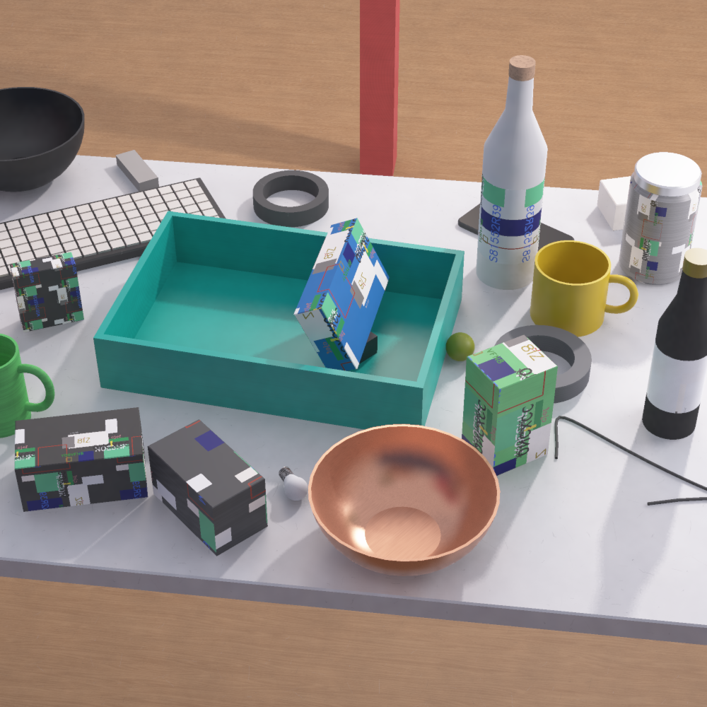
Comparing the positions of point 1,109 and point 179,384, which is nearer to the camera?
point 179,384

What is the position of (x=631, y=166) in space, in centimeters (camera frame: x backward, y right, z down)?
(-327.2, 62.3, -41.9)

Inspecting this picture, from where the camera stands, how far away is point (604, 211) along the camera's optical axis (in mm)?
1961

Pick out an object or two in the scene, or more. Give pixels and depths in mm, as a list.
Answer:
- bulb (293, 484): 1545 mm
- ball (459, 346): 1712 mm

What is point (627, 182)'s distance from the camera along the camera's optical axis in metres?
1.954

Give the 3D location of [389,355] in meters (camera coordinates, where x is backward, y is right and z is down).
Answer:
(-1.740, 0.043, 0.002)

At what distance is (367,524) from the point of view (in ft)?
5.012

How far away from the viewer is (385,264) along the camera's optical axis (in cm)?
180.8

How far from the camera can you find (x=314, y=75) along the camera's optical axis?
359.2cm

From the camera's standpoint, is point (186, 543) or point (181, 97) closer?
point (186, 543)

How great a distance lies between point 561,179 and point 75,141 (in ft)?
4.962

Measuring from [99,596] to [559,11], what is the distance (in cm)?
221.1

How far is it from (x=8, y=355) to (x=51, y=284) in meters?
0.143

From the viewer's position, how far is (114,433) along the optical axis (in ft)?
5.075

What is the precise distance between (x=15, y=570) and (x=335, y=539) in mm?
343

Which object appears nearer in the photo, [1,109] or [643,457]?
[643,457]

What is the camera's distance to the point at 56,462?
151.3cm

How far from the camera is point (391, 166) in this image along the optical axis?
3215 mm
